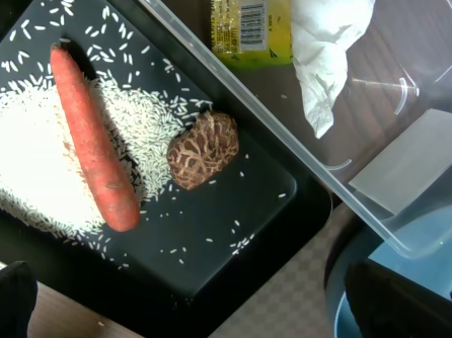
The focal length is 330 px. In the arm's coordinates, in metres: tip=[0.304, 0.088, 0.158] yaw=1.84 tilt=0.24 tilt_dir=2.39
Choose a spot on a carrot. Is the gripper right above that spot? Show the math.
Carrot: at (104, 174)
Where the gripper would land: (146, 135)
Error right in the picture: about -0.030 m
Error up in the picture: about -0.020 m
Picture right, in the arm's axes = (cos(yaw), sin(yaw)) = (cos(1.84), sin(1.84)) = (-0.266, 0.964)
Picture up, in the arm's axes = (-sin(yaw), cos(yaw)) = (-0.964, -0.266)
Move = error right * picture right + error up * picture up = -0.030 * (-0.266, 0.964) + (-0.020) * (-0.964, -0.266) = (0.027, -0.024) m
Goal = tip + move = (0.304, 0.088) + (0.027, -0.024) = (0.331, 0.064) m
Length of the move = sqrt(0.027^2 + (-0.024)^2) = 0.036 m
Lined up (within 0.02 m)? 0.036 >= 0.02, so no
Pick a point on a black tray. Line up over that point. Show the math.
Black tray: at (170, 299)
Where the gripper would land: (146, 135)
Error right in the picture: about 0.018 m
Error up in the picture: about -0.161 m
Picture right, in the arm's axes = (cos(yaw), sin(yaw)) = (cos(1.84), sin(1.84)) = (-0.266, 0.964)
Picture up, in the arm's axes = (-sin(yaw), cos(yaw)) = (-0.964, -0.266)
Move = error right * picture right + error up * picture up = 0.018 * (-0.266, 0.964) + (-0.161) * (-0.964, -0.266) = (0.150, 0.060) m
Goal = tip + move = (0.304, 0.088) + (0.150, 0.060) = (0.454, 0.148) m
Length of the move = sqrt(0.150^2 + 0.060^2) = 0.162 m
Lined up already (within 0.02 m)? 0.162 >= 0.02, so no
